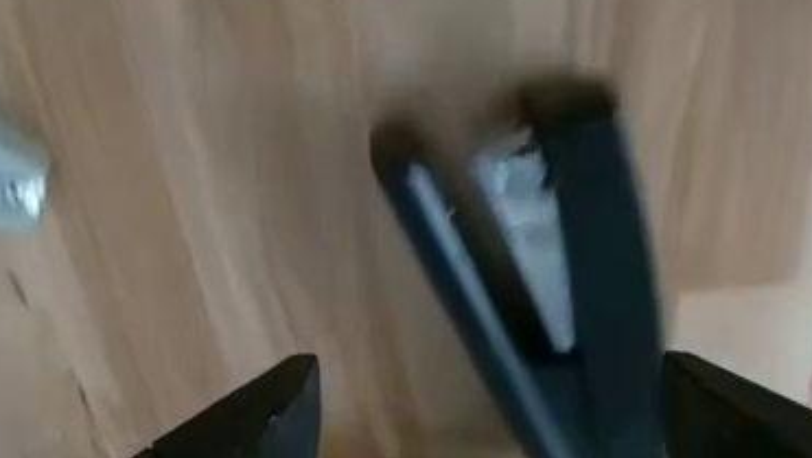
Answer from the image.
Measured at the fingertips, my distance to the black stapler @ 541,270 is 65 mm.
